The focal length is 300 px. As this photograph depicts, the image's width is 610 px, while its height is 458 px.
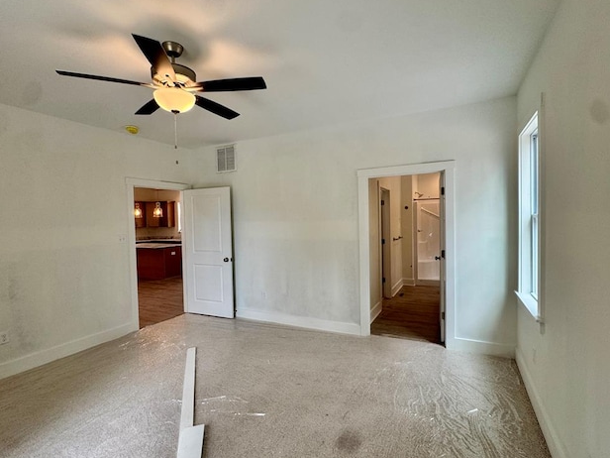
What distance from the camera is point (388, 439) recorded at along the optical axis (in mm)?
1943

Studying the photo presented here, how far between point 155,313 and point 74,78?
357 cm

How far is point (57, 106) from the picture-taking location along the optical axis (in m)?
3.06

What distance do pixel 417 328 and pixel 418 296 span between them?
1.77m

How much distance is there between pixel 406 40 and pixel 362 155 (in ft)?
5.61

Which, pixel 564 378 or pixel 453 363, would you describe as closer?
pixel 564 378

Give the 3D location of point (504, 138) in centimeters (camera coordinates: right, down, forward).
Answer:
(199, -90, 300)

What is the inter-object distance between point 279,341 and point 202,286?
5.86 ft

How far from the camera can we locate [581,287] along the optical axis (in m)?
1.40

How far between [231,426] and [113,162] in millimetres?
3440

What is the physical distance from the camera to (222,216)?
4.55 meters

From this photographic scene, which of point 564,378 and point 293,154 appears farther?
point 293,154

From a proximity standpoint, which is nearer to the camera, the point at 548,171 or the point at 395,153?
the point at 548,171

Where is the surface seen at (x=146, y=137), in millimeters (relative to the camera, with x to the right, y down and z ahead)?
(-2174, -1253, 4191)

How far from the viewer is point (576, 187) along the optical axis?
1468 mm

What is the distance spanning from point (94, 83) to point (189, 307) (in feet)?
11.1

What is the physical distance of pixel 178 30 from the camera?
1872 mm

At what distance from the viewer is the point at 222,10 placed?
1.71 meters

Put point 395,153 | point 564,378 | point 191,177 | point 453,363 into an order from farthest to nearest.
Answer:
point 191,177 → point 395,153 → point 453,363 → point 564,378

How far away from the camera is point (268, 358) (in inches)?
125

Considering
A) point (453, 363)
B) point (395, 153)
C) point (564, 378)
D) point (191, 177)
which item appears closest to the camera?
point (564, 378)

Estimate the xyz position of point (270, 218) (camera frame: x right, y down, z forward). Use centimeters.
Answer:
(-48, -15, 433)

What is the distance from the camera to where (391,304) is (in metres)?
5.11
